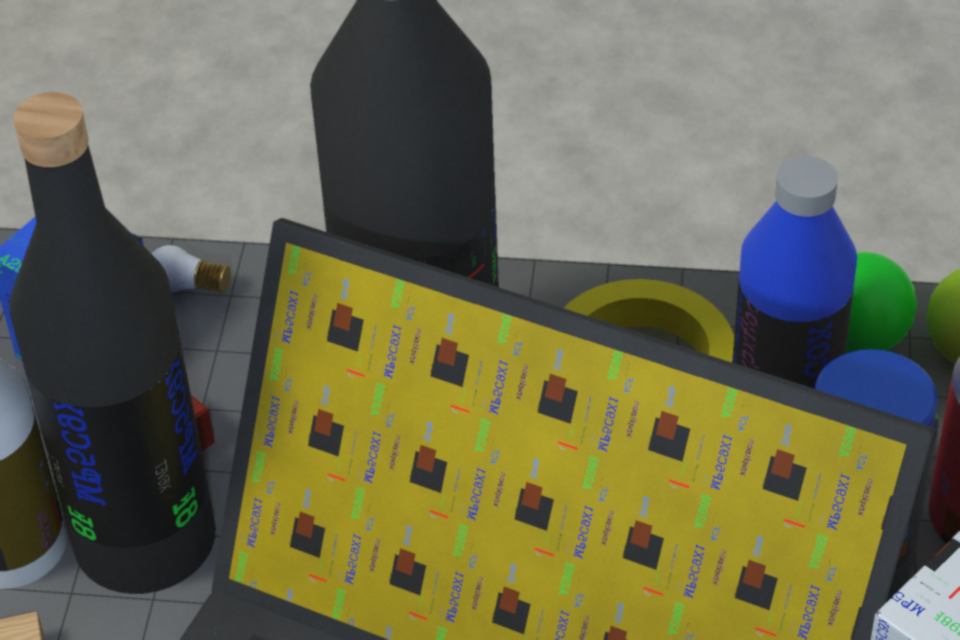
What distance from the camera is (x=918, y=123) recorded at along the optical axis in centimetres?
269.7

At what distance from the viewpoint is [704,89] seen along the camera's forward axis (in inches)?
108.29

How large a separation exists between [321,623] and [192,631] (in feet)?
0.216

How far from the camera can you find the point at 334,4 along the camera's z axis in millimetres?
2883

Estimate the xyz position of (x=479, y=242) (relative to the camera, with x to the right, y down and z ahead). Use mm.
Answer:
(0, -39, 1132)

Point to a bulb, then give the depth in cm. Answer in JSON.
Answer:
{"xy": [192, 271], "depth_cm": 130.1}

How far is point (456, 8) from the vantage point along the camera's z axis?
2870mm

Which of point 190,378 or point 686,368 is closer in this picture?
point 686,368

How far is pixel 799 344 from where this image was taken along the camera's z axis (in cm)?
115.4

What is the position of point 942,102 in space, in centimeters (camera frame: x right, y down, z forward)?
(56.0, -26.3, 272.2)

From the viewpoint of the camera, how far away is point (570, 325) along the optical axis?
104.3cm

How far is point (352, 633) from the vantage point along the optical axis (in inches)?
44.53

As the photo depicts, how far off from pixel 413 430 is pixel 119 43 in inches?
72.83

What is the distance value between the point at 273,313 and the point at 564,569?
19.0 cm

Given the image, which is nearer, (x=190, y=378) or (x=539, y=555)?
(x=539, y=555)

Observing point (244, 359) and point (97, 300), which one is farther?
point (244, 359)

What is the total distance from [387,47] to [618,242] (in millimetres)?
1547

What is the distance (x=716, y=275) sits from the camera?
1.315 m
